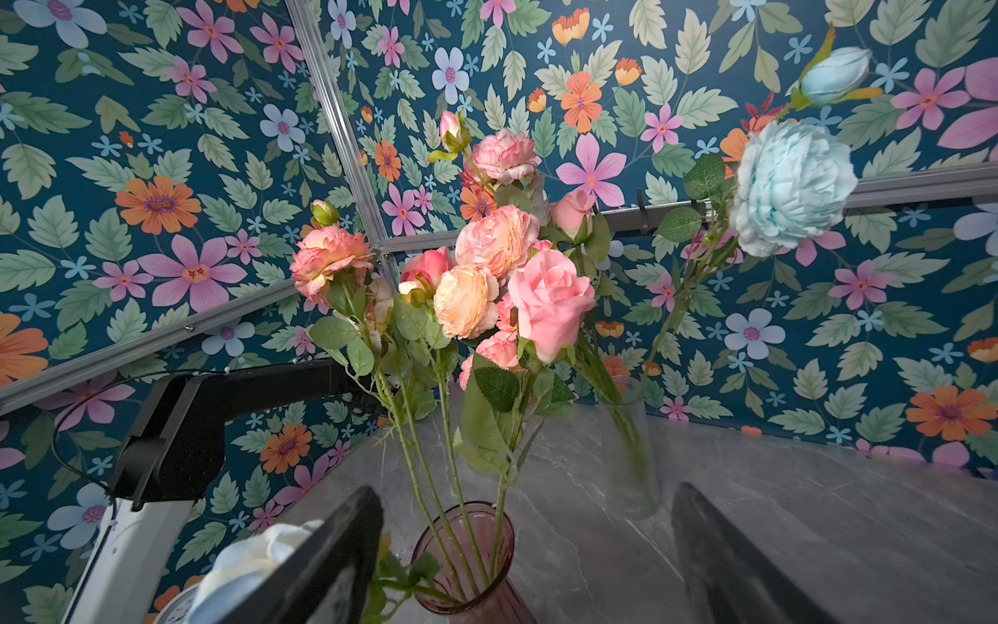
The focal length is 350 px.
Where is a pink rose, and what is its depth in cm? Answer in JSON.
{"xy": [552, 295], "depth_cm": 20.1}
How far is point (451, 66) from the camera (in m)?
0.66
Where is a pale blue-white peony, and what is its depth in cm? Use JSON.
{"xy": [795, 170], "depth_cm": 20.5}
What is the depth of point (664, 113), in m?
0.52
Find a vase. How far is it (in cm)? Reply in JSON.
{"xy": [497, 592], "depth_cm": 29.5}
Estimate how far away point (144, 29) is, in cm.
58.0
